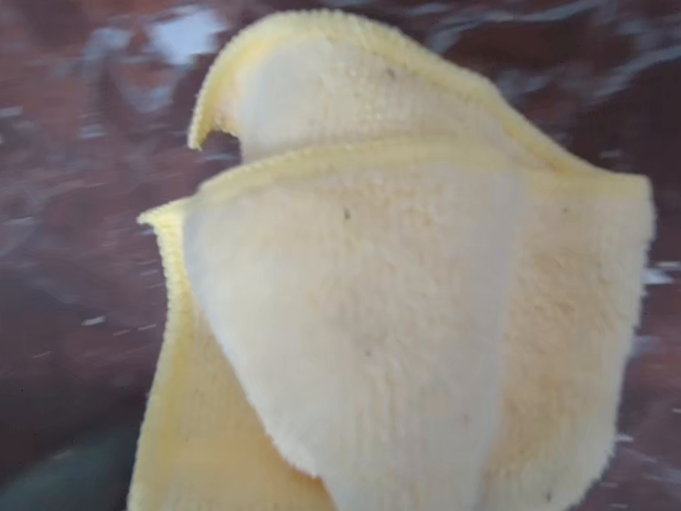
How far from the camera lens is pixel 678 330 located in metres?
0.130

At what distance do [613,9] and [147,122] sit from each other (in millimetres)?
144

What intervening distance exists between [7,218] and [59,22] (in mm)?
65

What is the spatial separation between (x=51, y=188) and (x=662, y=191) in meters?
0.197

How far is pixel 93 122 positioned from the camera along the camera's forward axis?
0.158m

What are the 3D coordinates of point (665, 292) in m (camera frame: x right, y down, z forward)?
(0.103, 0.011, 0.128)

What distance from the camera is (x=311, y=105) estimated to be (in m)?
0.075

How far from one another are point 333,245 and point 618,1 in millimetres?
111

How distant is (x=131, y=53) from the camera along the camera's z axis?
0.149 metres

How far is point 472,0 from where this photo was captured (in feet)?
0.398

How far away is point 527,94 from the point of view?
124 millimetres

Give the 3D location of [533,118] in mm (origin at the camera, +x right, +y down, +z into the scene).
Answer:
(58, -38, 125)

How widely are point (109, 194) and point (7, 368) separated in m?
0.080

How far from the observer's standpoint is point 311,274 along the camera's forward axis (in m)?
0.066

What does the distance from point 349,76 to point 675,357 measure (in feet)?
0.447

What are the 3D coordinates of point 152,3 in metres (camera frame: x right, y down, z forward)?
(-0.054, -0.070, 0.144)

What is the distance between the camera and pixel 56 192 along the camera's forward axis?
168 mm

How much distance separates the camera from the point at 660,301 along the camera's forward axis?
12.9 cm
